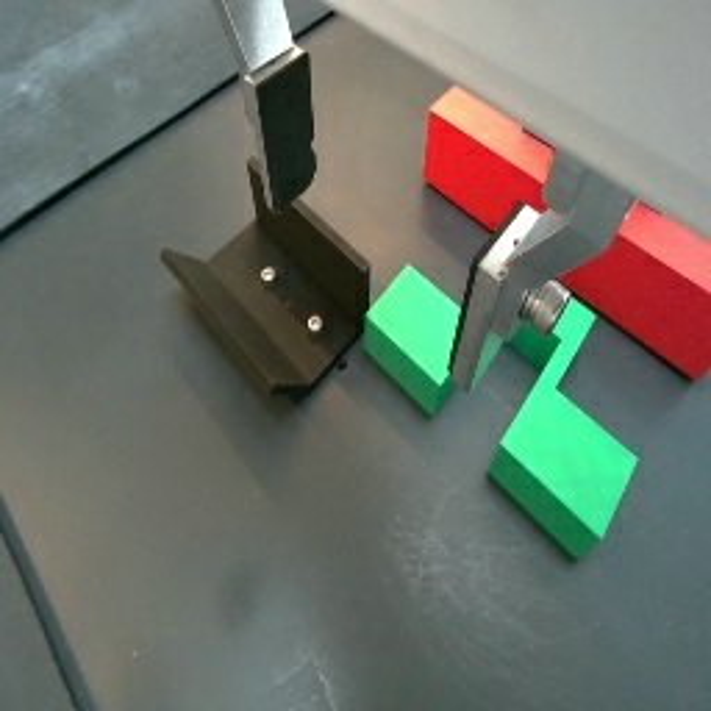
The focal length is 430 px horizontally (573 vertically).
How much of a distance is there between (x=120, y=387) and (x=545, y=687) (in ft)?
0.948

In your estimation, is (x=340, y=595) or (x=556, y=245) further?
(x=340, y=595)

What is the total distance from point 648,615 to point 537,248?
209 millimetres

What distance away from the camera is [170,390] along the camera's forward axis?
0.294m

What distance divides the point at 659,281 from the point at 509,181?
0.108 m

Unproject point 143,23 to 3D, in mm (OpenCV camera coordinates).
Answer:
(-193, -234, 404)

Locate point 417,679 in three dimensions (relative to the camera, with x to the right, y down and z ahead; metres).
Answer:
(0.036, 0.124, 0.218)

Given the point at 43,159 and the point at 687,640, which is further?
the point at 43,159

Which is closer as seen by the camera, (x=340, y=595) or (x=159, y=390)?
(x=340, y=595)

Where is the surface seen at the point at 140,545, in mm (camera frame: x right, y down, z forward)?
(-121, 83, 250)

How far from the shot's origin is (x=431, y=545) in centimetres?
24.7

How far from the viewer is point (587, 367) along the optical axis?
294 mm

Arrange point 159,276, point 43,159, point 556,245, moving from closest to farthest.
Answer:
point 556,245 < point 159,276 < point 43,159

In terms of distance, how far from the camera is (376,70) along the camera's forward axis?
454 millimetres

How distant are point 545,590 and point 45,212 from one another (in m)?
0.438

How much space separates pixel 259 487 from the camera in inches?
10.38

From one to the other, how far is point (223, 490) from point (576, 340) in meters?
0.229

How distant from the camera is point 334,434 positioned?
27.8 centimetres

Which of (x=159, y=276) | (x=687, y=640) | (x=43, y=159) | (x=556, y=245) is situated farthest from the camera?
(x=43, y=159)

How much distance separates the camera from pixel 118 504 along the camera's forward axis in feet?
0.856

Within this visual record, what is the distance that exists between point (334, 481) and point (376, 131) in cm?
26.3

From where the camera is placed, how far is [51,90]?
37.0 centimetres

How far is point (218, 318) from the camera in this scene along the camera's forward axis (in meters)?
0.270
